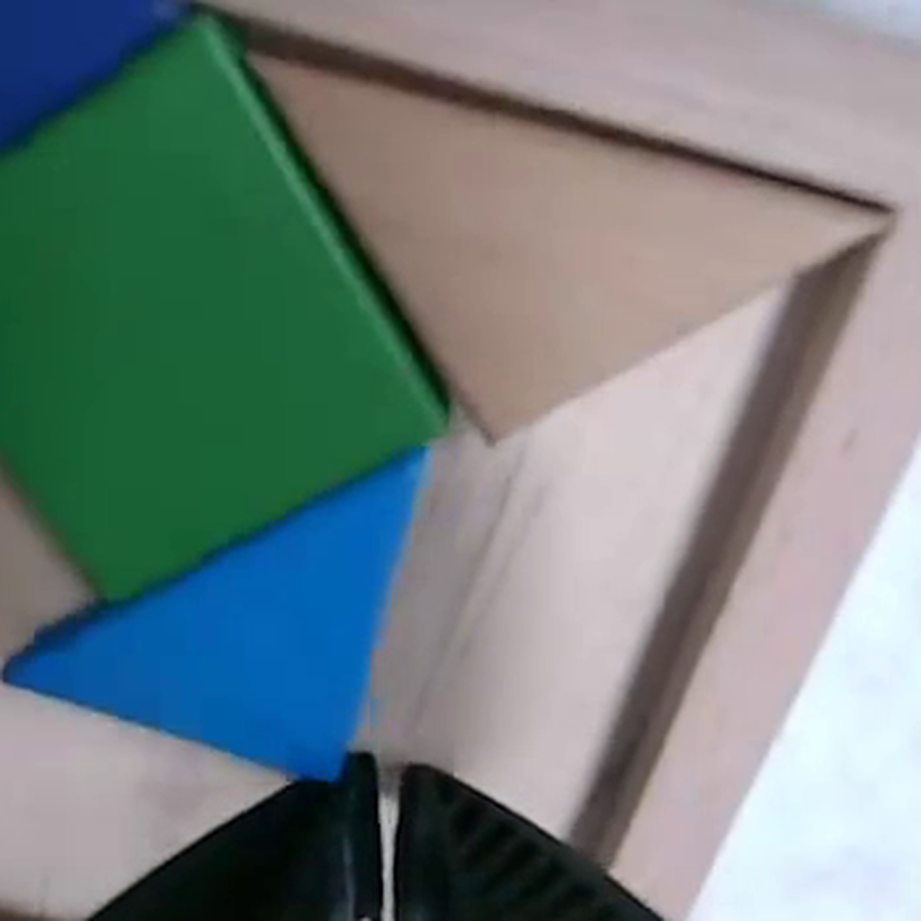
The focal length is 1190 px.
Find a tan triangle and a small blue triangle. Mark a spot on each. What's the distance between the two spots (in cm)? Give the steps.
Tan triangle: at (544, 234), depth ≈ 9.4 cm
Small blue triangle: at (242, 644), depth ≈ 11.5 cm
Offset in the image plane ≈ 4.2 cm
Depth offset = 11.5 - 9.4 = 2.1 cm
Total distance = √(offset in the image plane² + depth offset²) = √(4.2² + 2.1²) = 4.7 cm
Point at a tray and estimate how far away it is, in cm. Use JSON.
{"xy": [806, 589], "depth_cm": 10.7}
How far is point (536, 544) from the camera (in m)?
0.113
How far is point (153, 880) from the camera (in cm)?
10.5
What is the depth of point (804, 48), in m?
0.087
